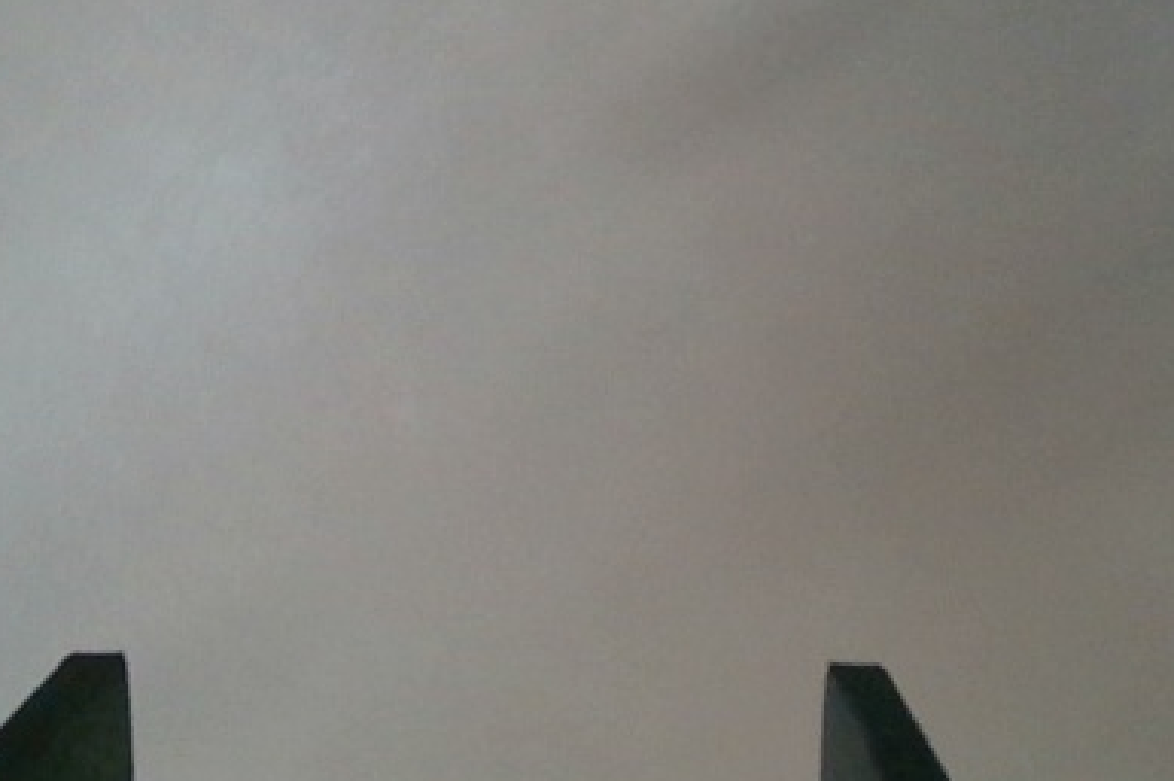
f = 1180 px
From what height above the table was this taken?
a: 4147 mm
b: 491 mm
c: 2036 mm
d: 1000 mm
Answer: b
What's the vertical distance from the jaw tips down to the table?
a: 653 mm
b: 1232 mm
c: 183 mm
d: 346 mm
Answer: d
